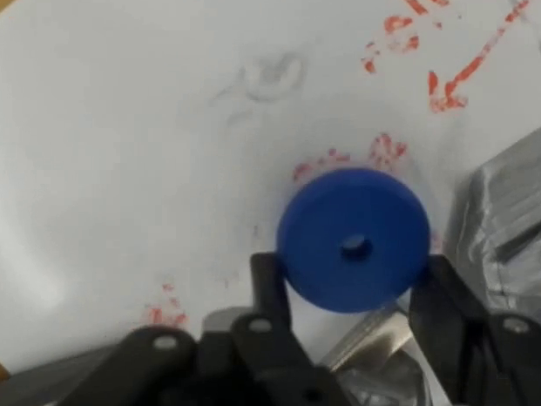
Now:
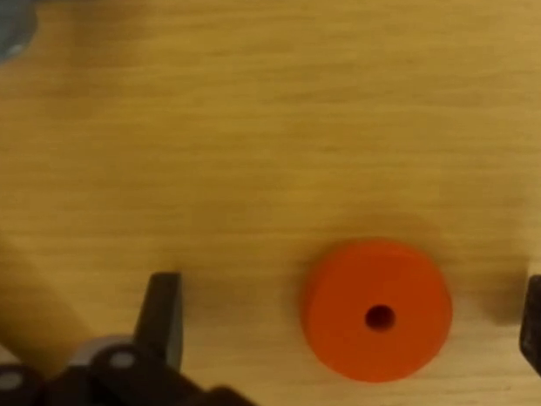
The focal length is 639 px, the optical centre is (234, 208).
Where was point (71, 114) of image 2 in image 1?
out of view
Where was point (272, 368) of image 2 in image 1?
out of view
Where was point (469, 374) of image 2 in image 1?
out of view
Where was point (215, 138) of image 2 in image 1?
out of view
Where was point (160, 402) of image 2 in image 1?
on the gripper
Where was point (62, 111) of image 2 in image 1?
out of view
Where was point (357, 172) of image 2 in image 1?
out of view
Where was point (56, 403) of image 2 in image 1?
on the gripper
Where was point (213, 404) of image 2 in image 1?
on the gripper
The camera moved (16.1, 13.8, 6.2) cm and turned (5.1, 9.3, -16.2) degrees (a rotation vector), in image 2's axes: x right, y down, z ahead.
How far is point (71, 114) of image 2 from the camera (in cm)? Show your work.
In image 1: out of view, so can't triangulate
Depth ≈ 15.3 cm
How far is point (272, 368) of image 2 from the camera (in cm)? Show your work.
In image 1: out of view, so can't triangulate
Depth ≈ 17.3 cm
